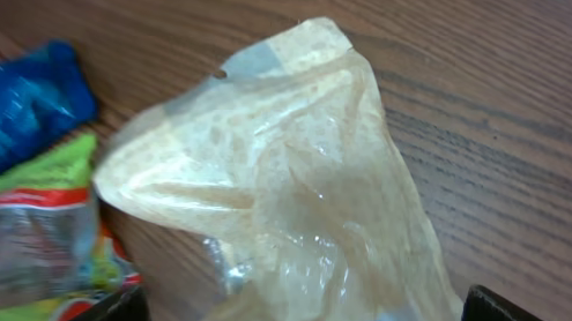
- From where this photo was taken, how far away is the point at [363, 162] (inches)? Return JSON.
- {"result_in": 7.5}
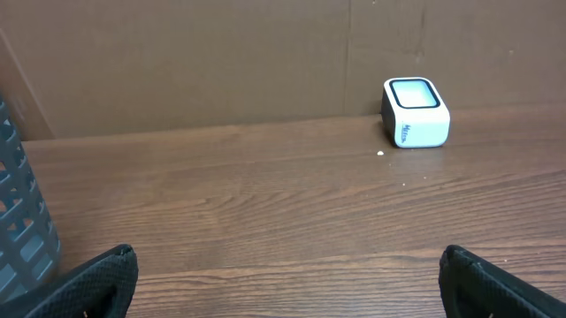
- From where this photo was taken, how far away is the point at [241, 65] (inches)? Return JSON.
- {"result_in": 22.6}
